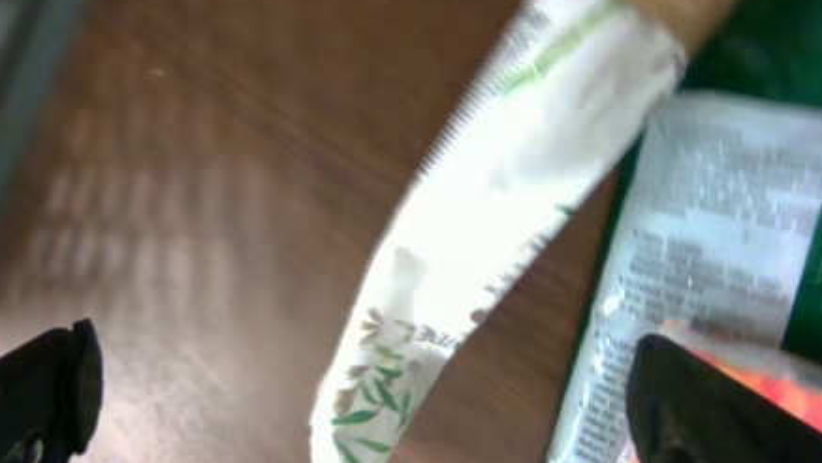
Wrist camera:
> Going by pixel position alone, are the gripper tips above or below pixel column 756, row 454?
In the camera image, the gripper tips are above pixel column 756, row 454.
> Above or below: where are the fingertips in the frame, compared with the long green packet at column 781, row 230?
The fingertips appear below the long green packet at column 781, row 230 in the frame.
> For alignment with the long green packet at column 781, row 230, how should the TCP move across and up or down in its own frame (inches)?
Move 4.7 in to the right and 0.8 in down.
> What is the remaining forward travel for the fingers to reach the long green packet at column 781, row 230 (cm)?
Close to 7.2 cm.
